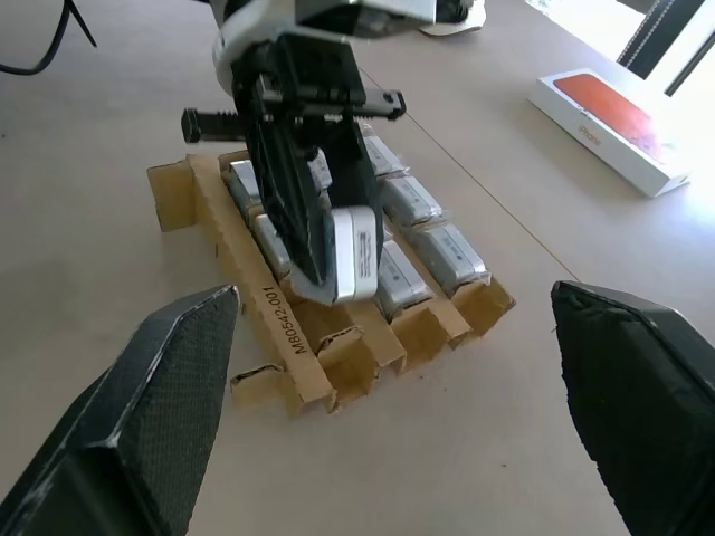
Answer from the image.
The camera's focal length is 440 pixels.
[INFO] depth to the spot at 143,266: 11.2 in
[INFO] estimated depth of the spot at 345,441: 9.4 in
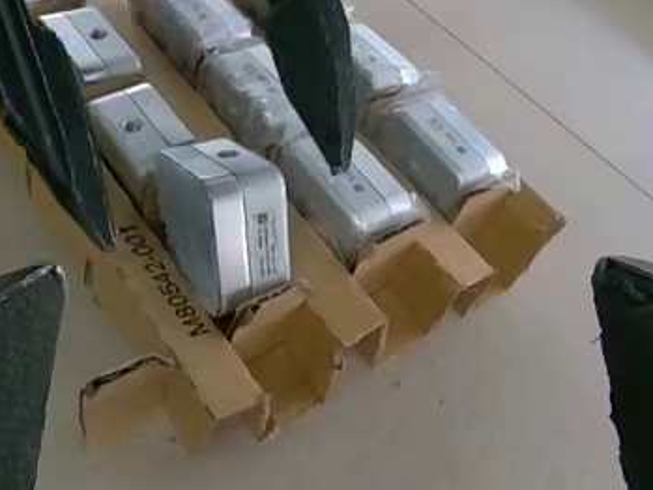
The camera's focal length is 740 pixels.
[INFO] depth to the spot at 163,264: 8.6 in
[INFO] estimated depth of the spot at 10,470: 3.1 in
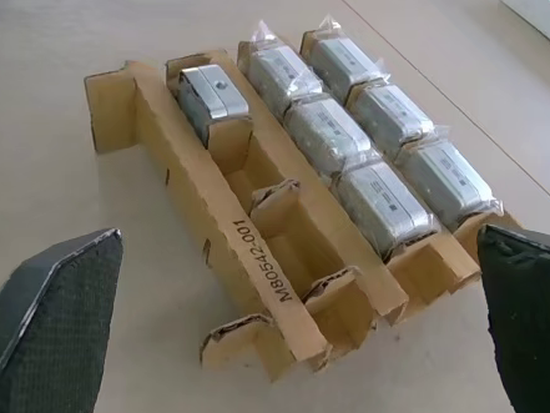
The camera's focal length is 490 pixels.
[INFO] depth to the spot at 337,112: 10.4 in
[INFO] estimated depth of the spot at 336,287: 8.5 in
